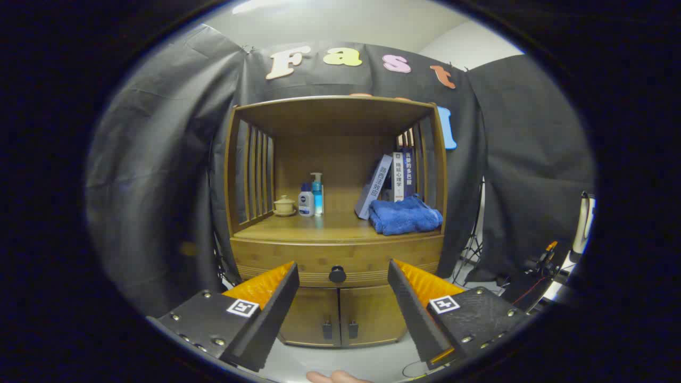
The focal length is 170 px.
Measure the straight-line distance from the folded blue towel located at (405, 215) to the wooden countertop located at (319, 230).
23 centimeters

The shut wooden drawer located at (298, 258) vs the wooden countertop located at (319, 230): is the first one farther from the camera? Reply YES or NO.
NO

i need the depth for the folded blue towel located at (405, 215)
39 centimeters

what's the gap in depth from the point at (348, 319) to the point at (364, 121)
13 centimeters

